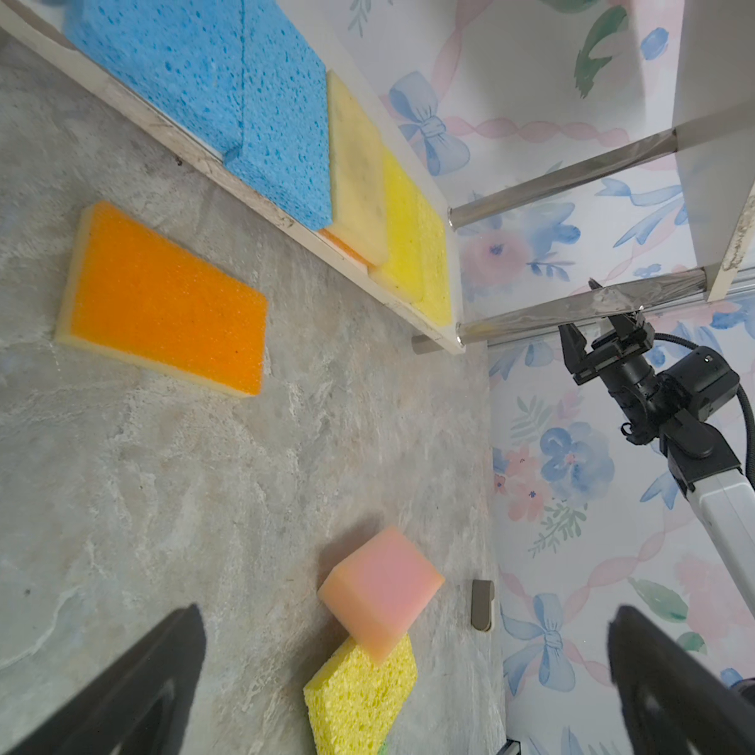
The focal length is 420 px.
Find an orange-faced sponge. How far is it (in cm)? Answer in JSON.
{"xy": [156, 310], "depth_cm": 23.4}
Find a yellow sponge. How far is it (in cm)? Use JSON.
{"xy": [358, 182], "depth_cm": 31.8}
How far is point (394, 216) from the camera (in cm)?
36.9
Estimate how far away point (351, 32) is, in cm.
45.1
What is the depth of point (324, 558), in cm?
35.7
